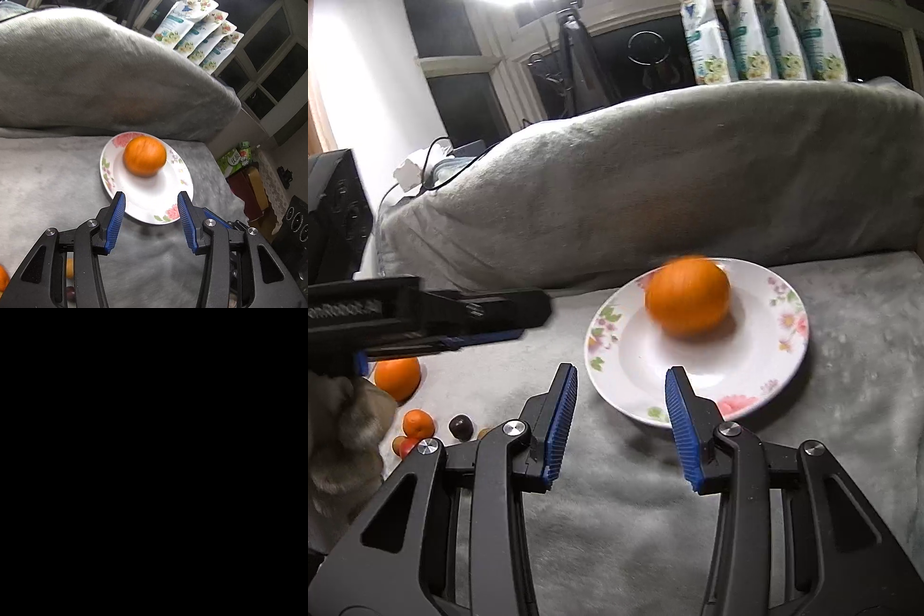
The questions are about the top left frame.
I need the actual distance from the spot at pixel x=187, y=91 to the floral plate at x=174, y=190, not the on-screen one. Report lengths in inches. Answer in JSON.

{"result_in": 7.7}

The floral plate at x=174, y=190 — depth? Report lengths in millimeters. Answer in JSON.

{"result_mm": 273}

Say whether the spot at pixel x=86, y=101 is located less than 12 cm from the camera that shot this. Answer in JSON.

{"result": false}

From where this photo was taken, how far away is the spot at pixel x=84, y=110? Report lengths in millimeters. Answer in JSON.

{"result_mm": 198}

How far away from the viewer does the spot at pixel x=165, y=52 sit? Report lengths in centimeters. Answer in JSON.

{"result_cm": 18.4}

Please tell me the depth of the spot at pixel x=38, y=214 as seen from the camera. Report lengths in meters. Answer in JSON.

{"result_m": 0.133}

